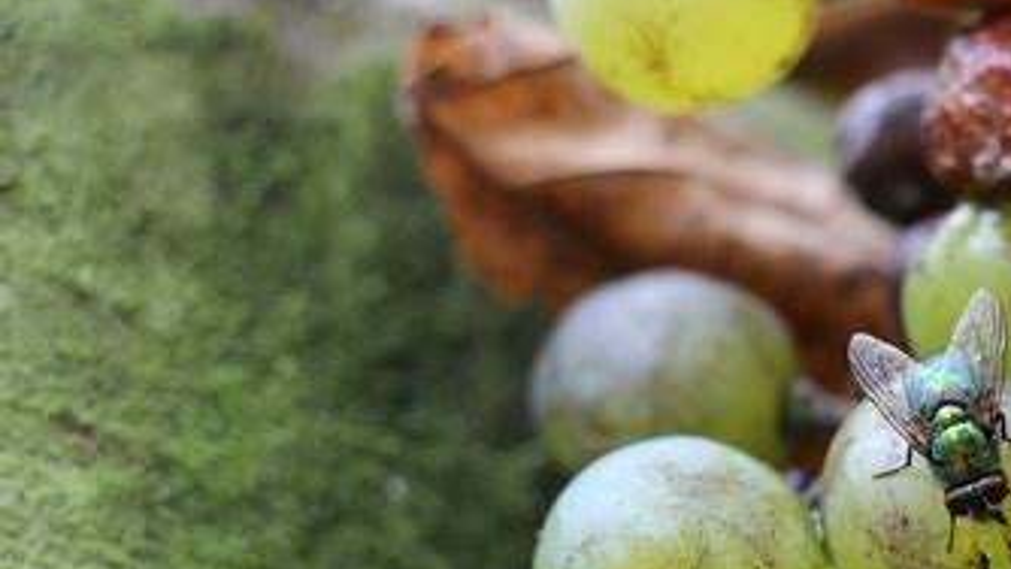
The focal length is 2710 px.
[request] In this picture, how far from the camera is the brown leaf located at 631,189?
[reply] 20.3 cm
